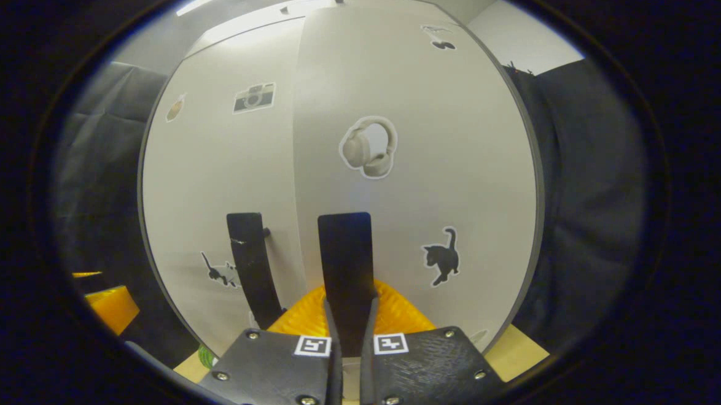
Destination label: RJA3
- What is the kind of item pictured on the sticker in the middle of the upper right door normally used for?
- Headphones are normally used for listening to audio.
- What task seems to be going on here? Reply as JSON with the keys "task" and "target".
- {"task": "reaching for or gripping a door handle, probably to open the door", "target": "black handle on a white cabinet-like door"}
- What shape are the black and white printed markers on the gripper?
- Roughly square
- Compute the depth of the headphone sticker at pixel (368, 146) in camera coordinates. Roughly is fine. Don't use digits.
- Fourteen centimetres.
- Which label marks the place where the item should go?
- The item should go to the place labelled RJA3.
